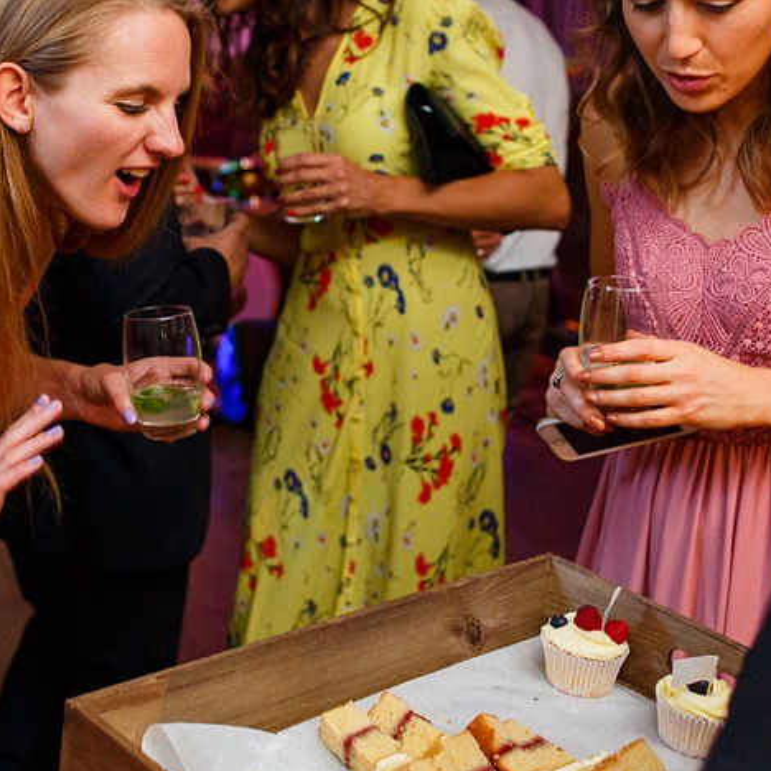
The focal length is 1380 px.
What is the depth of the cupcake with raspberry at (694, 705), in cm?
138.6
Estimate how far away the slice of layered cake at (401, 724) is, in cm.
134.0
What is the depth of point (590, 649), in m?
1.484
